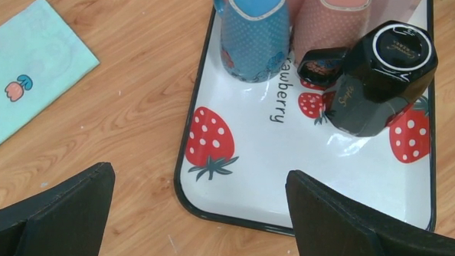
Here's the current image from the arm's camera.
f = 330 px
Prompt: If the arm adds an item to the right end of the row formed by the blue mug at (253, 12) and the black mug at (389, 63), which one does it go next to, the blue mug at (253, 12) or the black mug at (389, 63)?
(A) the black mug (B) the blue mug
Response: (A)

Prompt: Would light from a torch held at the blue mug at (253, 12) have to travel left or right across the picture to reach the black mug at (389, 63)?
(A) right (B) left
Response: (A)

